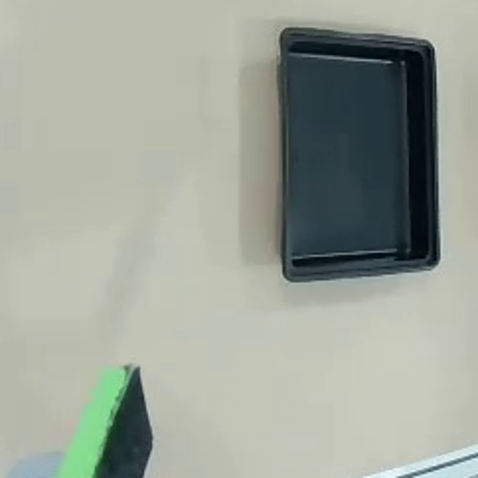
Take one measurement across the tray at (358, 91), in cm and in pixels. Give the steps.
True size ~ 18.9 cm
Opposite edges: (356, 37), (360, 276)
Apparent size = sqrt((360 - 356)**2 + (276 - 37)**2) = 239 px
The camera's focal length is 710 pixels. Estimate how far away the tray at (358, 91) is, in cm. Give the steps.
Distance from the camera = focal length * true size / apparent size = 710 * 18.9 / 239 = 56.1 cm
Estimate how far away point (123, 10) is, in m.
0.50
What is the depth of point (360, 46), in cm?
56.6
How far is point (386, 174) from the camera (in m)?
0.59
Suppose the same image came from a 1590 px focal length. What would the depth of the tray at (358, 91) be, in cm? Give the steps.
Distance from the camera = focal length * true size / apparent size = 1590 * 18.9 / 239 = 125.7 cm
